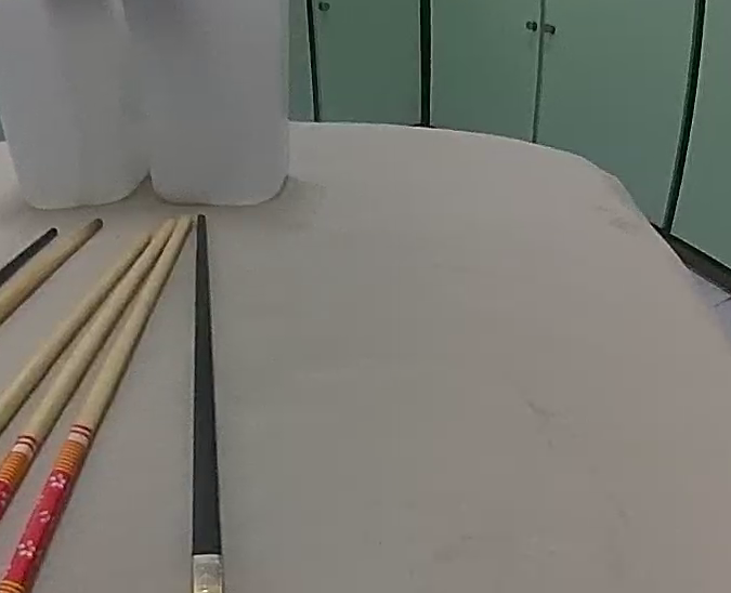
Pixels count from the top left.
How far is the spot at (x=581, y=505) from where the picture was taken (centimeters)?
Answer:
Somewhere near 15.8 cm.
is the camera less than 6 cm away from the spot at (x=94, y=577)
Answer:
no
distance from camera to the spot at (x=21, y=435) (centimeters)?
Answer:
Looks like 16.3 cm.
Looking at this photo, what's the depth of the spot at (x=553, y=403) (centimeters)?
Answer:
The depth is 19.5 cm.
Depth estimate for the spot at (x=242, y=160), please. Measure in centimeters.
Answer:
Somewhere near 30.9 cm.
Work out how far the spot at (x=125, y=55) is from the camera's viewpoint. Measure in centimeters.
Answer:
Roughly 28.9 cm from the viewpoint.
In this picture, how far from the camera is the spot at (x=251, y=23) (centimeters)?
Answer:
It's roughly 27.5 cm from the lens.
